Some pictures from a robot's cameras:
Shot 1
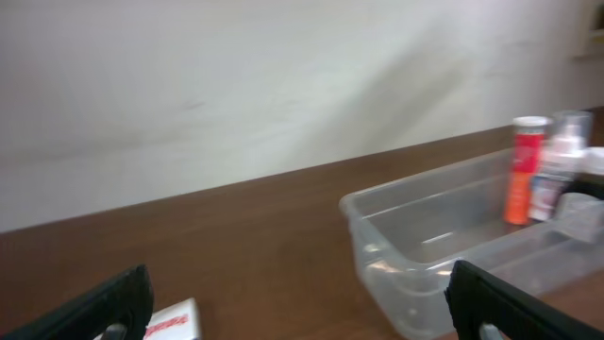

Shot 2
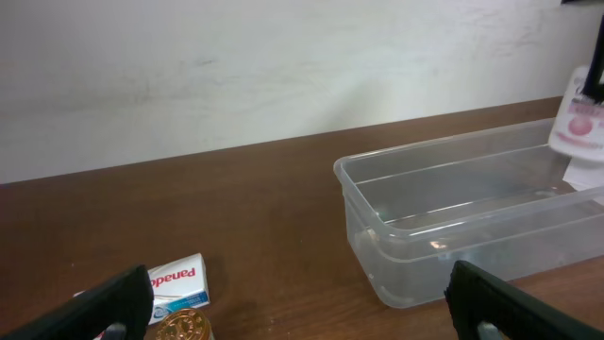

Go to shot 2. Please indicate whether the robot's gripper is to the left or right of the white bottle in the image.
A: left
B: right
A
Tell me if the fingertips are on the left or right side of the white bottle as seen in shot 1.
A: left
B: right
A
